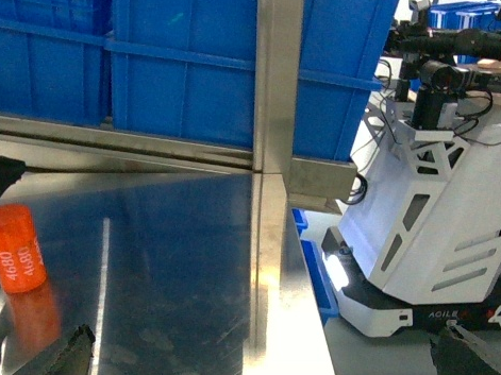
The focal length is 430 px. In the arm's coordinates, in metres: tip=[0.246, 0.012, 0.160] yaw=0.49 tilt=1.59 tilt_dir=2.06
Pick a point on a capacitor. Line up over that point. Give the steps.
Capacitor: at (16, 256)
Spot straight below the gripper: below the image
Error right in the image ≈ -0.219 m
Error up in the image ≈ 0.287 m
Image right, in the arm's axes = (cos(yaw), sin(yaw)) = (cos(0.49), sin(0.49)) = (0.882, 0.471)
Image up, in the arm's axes = (-sin(yaw), cos(yaw)) = (-0.471, 0.882)
Move = error right * image right + error up * image up = -0.219 * (0.882, 0.471) + 0.287 * (-0.471, 0.882) = (-0.328, 0.150) m
New position = tip + move = (0.246, 0.012) + (-0.328, 0.150) = (-0.082, 0.162) m
Length of the move = sqrt((-0.328)^2 + 0.150^2) = 0.361 m
Lined up before moving (within 0.02 m)? 0.361 >= 0.02, so no
